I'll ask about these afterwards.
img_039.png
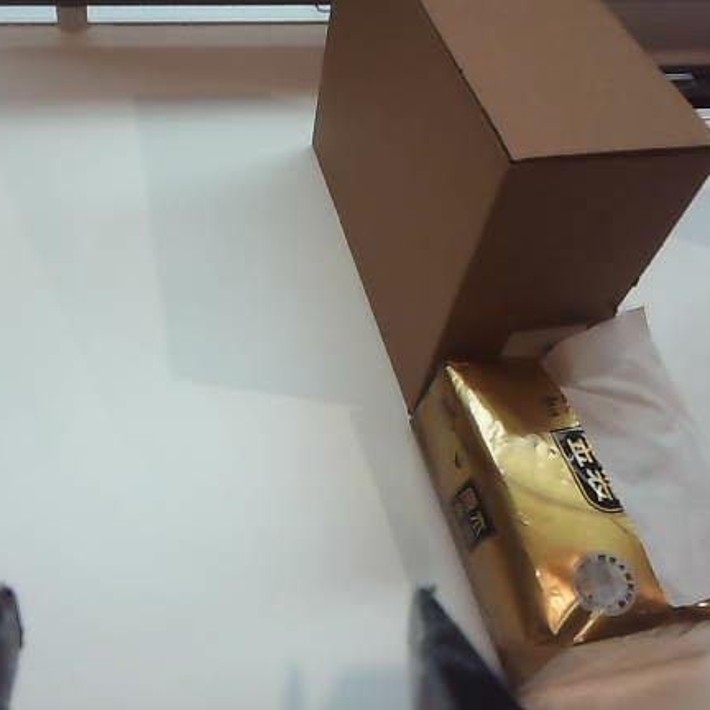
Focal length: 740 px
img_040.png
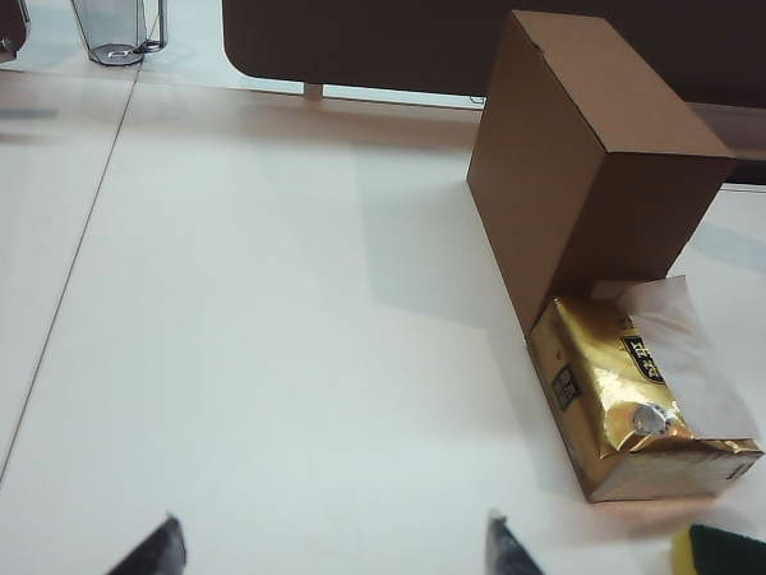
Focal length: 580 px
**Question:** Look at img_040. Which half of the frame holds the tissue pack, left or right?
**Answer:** Right.

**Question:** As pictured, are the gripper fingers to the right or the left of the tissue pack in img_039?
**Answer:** Left.

